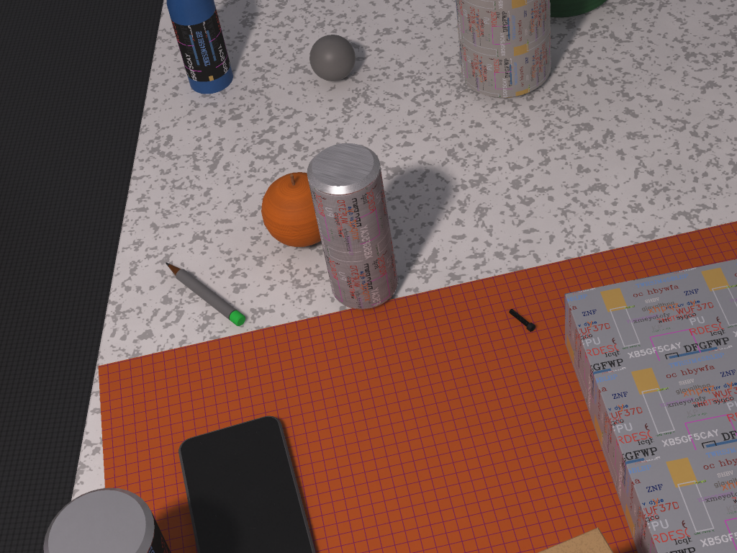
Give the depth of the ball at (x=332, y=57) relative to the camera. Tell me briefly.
Maybe 44.9 in.
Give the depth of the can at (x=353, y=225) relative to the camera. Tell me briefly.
Maybe 35.5 in.
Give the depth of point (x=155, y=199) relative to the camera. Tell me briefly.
Maybe 43.1 in.
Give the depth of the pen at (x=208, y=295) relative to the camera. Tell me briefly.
Maybe 39.3 in.
